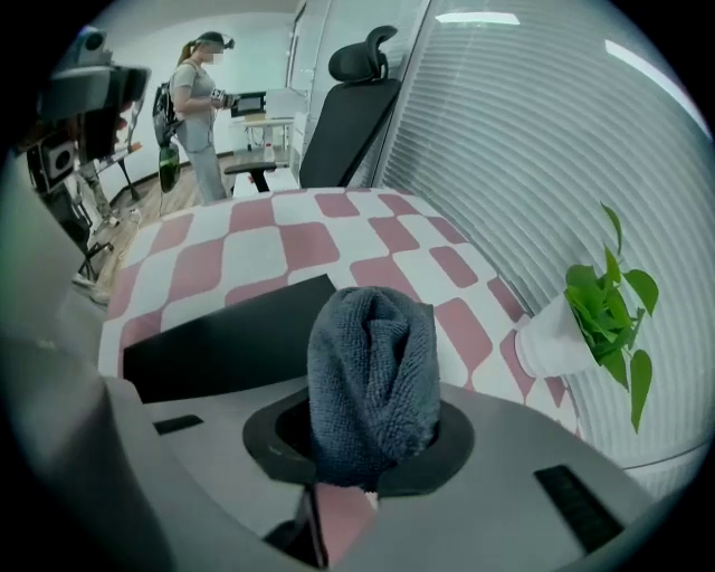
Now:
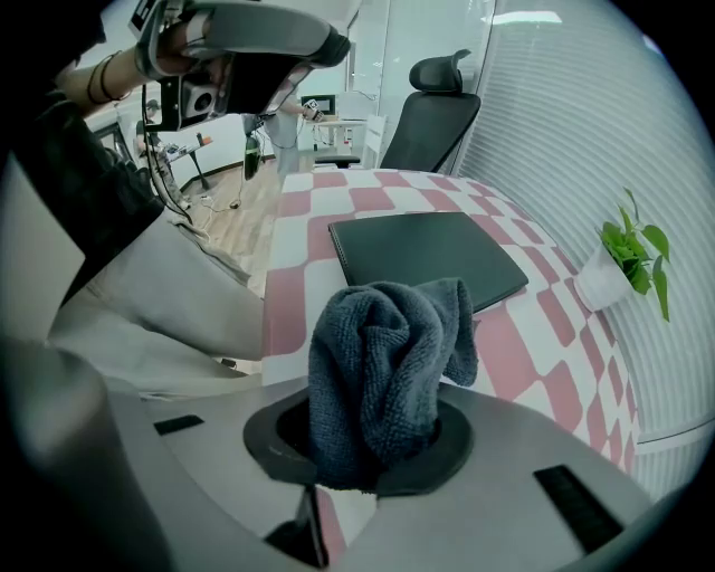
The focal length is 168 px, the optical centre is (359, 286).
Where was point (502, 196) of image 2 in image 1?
[431, 210]
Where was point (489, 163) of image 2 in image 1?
[419, 166]
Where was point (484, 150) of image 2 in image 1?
[413, 150]
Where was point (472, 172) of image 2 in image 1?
[398, 177]
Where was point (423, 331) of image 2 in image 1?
on the gripper
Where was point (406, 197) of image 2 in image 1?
[251, 252]
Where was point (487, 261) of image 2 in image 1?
hidden
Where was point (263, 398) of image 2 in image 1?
on the gripper
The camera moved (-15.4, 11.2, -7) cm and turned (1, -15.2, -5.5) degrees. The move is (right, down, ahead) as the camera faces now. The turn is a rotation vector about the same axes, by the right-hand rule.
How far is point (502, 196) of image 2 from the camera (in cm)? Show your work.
Match in image 1: (431, 210)
Lens distortion: too large to triangulate
Estimated depth ≈ 37.3 cm
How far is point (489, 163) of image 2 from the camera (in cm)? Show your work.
Match in image 1: (419, 166)
Lens distortion: too large to triangulate
Estimated depth ≈ 42.5 cm
